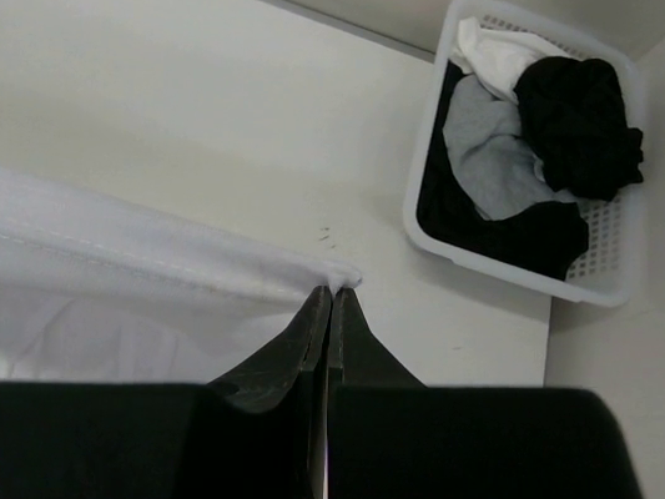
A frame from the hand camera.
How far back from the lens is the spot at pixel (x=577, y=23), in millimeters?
About 589 millimeters from the camera.
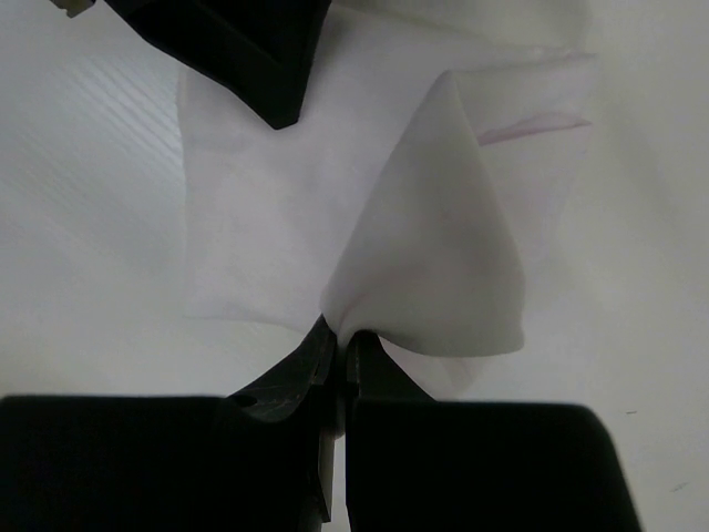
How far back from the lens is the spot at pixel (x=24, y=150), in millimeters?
About 206 millimeters from the camera.
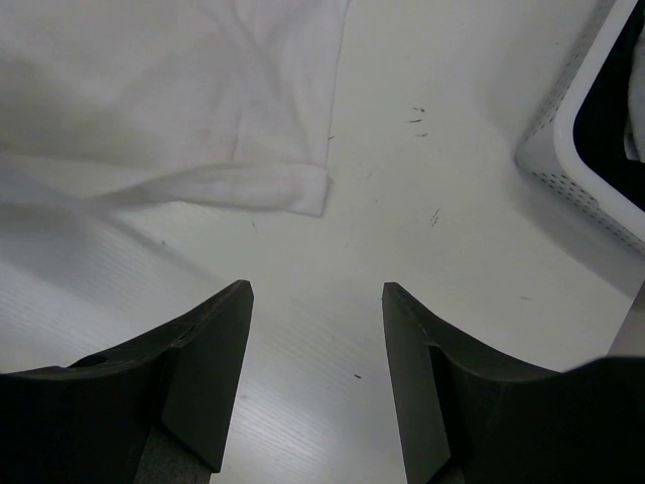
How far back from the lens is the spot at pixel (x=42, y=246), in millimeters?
About 296 millimeters from the camera.
